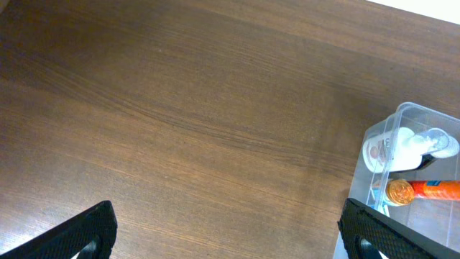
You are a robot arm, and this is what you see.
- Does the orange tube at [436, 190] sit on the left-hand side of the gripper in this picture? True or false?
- false
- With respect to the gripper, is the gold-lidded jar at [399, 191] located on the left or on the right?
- right
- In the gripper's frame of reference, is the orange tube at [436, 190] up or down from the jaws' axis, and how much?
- down 6.1 inches
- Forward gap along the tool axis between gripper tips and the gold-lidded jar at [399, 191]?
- 8.5 inches
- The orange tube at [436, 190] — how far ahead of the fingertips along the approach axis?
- 7.6 inches
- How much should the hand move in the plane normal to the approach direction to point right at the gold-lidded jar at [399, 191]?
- right 10.6 inches, down 6.9 inches
